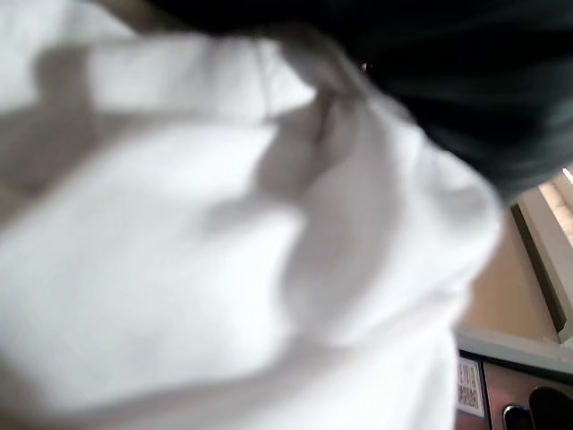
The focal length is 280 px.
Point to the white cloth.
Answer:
(224, 250)

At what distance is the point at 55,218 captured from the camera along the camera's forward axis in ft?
0.347

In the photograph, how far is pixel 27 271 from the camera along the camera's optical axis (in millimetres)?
100

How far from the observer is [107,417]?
106 millimetres

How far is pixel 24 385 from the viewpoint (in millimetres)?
98

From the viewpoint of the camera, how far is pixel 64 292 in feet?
0.334

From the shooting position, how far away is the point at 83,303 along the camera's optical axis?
103 mm

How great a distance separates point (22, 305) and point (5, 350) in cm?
1.6

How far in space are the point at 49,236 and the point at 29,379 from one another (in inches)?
2.01

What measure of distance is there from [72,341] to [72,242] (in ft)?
0.118

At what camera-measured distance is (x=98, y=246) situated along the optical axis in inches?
4.22

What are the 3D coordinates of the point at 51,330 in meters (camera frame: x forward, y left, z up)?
(0.099, 0.085, -0.035)

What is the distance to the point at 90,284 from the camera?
104 millimetres

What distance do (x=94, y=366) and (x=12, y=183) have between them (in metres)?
0.081

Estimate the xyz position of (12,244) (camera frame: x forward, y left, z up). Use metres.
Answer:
(0.101, 0.101, -0.004)
